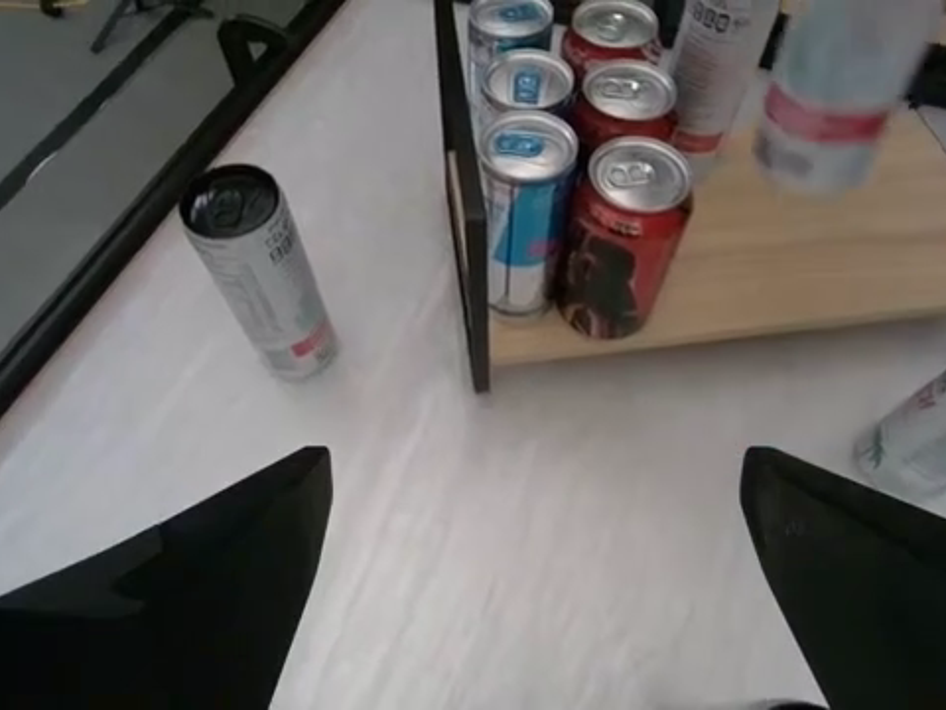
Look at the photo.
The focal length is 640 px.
Input: In image terms, which way, right or left, should the gripper shift to go from the canned beverage seen at (233, 208) over to the Coke can seen at (627, 99)?
Output: right
Input: Looking at a see-through print of this image from behind, is the canned beverage seen at (233, 208) to the right or left of the Coke can seen at (627, 99)?
Output: right
Input: If a banner gradually covered the image from the top down, which of the Coke can seen at (627, 99) or the canned beverage seen at (233, 208) would be hidden first?
Output: the Coke can
